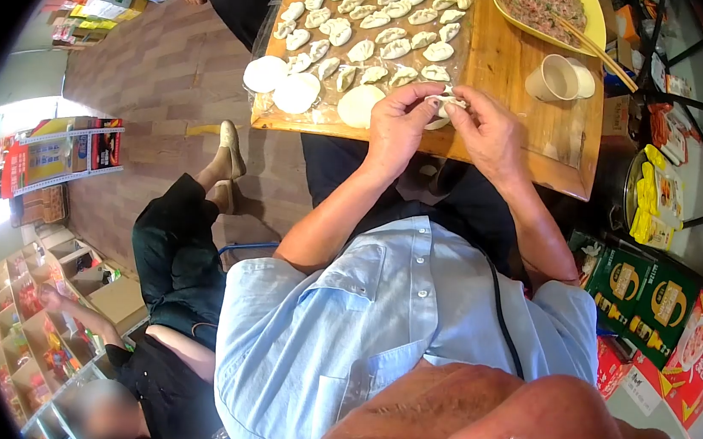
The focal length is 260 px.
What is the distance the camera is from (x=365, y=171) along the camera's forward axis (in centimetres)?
31.4

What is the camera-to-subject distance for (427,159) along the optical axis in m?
1.02

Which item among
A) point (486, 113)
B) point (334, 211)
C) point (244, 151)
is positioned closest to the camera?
point (486, 113)

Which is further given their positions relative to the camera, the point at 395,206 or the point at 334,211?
the point at 395,206

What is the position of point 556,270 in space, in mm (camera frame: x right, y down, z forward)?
(301, 73, 294)

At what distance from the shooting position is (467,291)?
0.27 meters

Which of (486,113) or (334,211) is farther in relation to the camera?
(334,211)

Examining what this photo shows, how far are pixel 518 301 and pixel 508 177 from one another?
0.15 meters

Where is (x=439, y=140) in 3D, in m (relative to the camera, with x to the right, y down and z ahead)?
(0.140, -0.129, 0.392)

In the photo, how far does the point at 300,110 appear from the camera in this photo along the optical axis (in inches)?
16.11

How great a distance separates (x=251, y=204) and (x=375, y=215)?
2.986 feet

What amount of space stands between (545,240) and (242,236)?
131.0cm

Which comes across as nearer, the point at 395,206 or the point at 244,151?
the point at 395,206

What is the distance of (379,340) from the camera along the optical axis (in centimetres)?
20.9

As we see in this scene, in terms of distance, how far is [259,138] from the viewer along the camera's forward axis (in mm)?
1135

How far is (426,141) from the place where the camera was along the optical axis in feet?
1.30

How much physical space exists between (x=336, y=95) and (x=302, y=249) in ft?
0.85

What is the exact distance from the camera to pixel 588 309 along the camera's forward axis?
0.797 ft

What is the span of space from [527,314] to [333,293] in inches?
8.58

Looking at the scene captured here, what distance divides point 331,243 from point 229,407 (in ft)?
0.86

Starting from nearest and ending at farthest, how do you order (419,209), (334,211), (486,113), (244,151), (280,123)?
1. (486,113)
2. (334,211)
3. (280,123)
4. (419,209)
5. (244,151)

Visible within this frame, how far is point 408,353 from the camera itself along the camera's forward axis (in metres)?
0.18

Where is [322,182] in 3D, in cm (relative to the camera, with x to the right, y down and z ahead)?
(-6.0, -7.8, 53.9)
